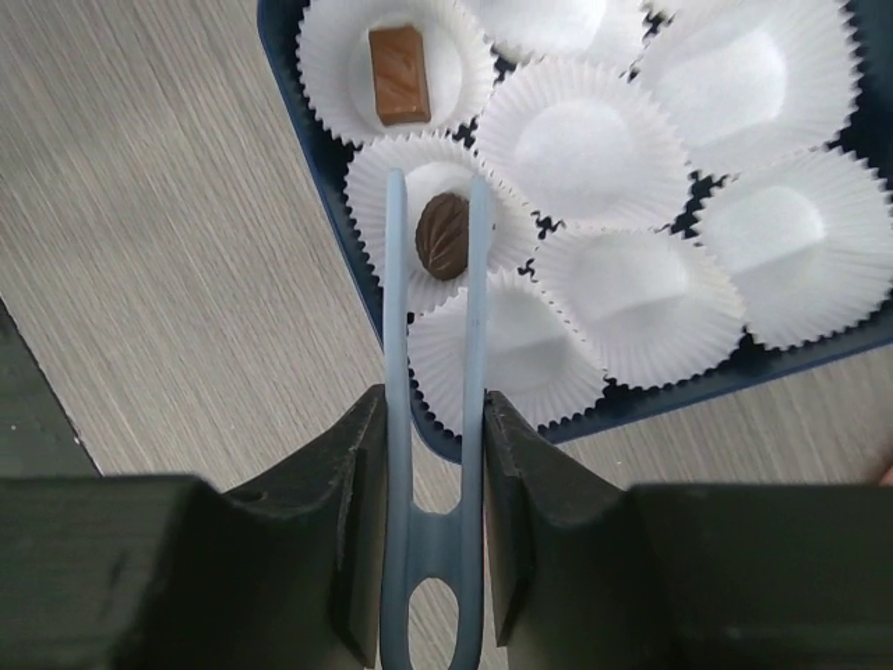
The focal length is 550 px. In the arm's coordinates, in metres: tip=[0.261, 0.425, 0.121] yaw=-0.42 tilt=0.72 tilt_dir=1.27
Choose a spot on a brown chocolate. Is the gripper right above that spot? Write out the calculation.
Brown chocolate: at (395, 48)
Where the gripper would land: (461, 349)
Offset right in the picture ≈ -0.027 m
Offset up in the picture ≈ 0.117 m
Picture right, in the arm's axes = (cos(yaw), sin(yaw)) = (cos(-0.42), sin(-0.42)) = (0.913, -0.408)
Picture up, in the arm's axes = (-sin(yaw), cos(yaw)) = (0.408, 0.913)
Move = offset right * picture right + offset up * picture up = -0.027 * (0.913, -0.408) + 0.117 * (0.408, 0.913) = (0.023, 0.118) m
Target = tip + move = (0.261, 0.425) + (0.023, 0.118) = (0.284, 0.543) m
Length of the move = sqrt(0.023^2 + 0.118^2) = 0.120 m
Lined up (within 0.02 m)? 0.120 >= 0.02, so no
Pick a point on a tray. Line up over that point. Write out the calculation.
Tray: at (751, 366)
Where the gripper would land: (461, 349)
Offset right in the picture ≈ 0.105 m
Offset up in the picture ≈ 0.001 m
Picture right, in the arm's axes = (cos(yaw), sin(yaw)) = (cos(-0.42), sin(-0.42)) = (0.913, -0.408)
Picture up, in the arm's axes = (-sin(yaw), cos(yaw)) = (0.408, 0.913)
Move = offset right * picture right + offset up * picture up = 0.105 * (0.913, -0.408) + 0.001 * (0.408, 0.913) = (0.096, -0.042) m
Target = tip + move = (0.261, 0.425) + (0.096, -0.042) = (0.357, 0.383) m
Length of the move = sqrt(0.096^2 + (-0.042)^2) = 0.105 m
Lined up to begin with (within 0.02 m)? 0.105 >= 0.02, so no
